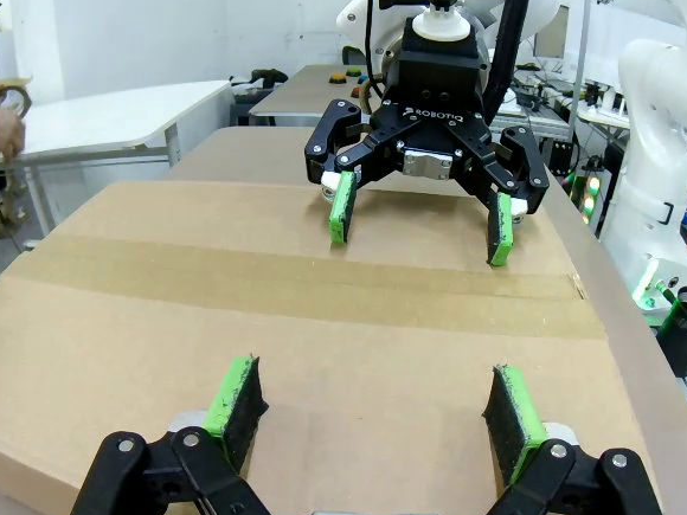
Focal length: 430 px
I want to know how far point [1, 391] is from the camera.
It's about 0.153 m away.

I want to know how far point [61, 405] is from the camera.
It's about 0.150 m away.

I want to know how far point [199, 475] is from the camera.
It's about 0.082 m away.

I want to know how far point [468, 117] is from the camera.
It's about 0.277 m away.

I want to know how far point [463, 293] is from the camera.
It's about 0.219 m away.

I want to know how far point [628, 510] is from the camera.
It's about 0.067 m away.

